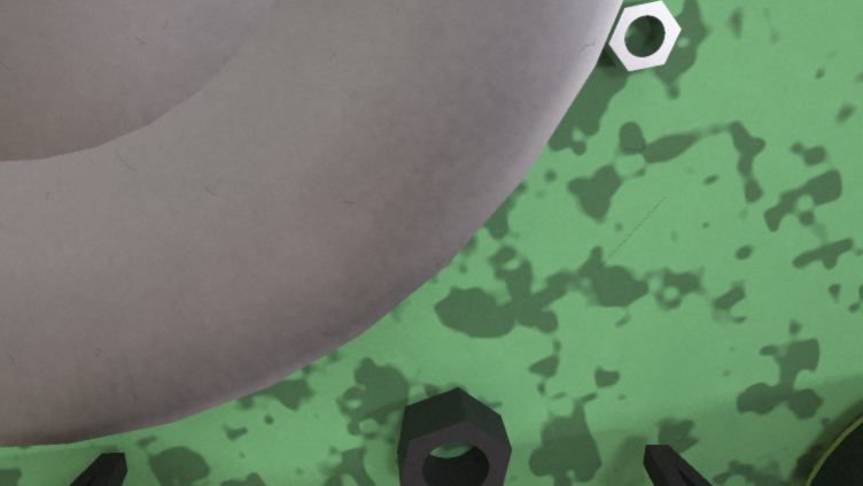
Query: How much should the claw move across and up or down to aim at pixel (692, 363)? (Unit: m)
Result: 0.060 right, 0.017 up
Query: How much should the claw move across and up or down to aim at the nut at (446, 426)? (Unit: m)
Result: 0.011 right, 0.012 up
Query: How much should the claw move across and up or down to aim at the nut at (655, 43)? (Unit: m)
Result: 0.042 right, 0.078 up
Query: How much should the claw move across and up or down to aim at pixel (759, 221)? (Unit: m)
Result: 0.067 right, 0.047 up
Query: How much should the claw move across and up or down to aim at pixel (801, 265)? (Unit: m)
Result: 0.077 right, 0.038 up
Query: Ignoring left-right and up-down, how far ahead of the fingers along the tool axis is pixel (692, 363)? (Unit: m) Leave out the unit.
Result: 0.007
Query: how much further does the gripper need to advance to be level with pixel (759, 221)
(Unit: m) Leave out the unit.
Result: 0.007
